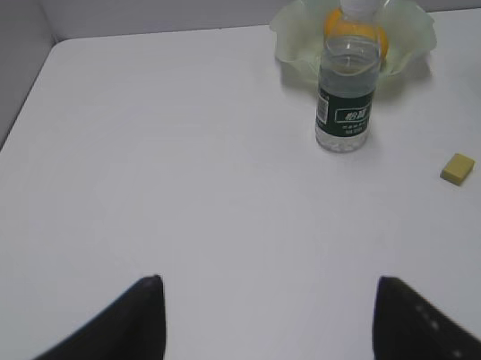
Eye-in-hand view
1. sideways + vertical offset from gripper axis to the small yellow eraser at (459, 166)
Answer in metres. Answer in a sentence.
In gripper coordinates, pointing the fingers straight at the small yellow eraser at (459, 166) calls for a shift of 0.203 metres right and 0.068 metres down.
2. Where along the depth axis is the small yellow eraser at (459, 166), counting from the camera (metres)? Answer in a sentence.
The depth of the small yellow eraser at (459, 166) is 0.456 metres.
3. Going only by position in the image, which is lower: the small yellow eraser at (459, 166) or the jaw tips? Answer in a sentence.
The jaw tips are lower in the image.
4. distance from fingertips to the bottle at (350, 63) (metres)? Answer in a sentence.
The bottle at (350, 63) sits 0.344 metres from the gripper's fingertips.
